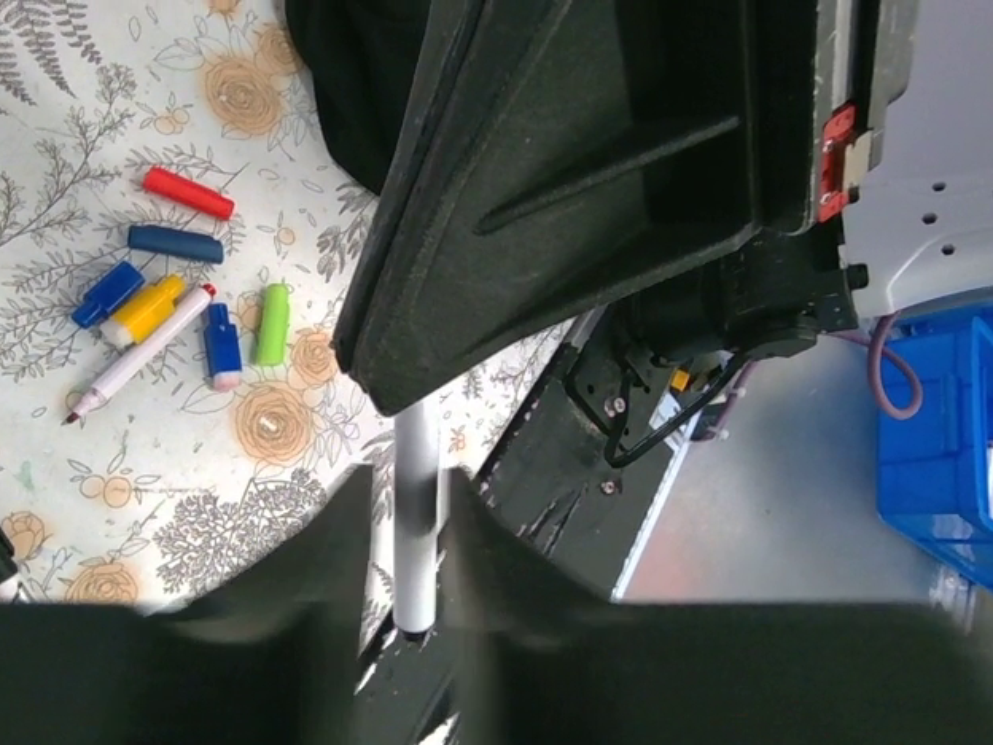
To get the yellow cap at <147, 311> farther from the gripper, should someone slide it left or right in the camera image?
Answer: left
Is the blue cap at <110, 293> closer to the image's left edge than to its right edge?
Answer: yes
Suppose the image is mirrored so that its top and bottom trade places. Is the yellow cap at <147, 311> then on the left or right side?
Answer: left
